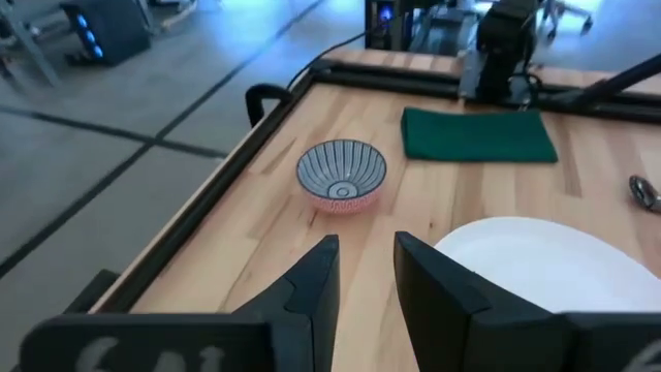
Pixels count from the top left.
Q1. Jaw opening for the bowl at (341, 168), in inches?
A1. 4.5 inches

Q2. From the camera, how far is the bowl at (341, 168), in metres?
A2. 0.486 metres

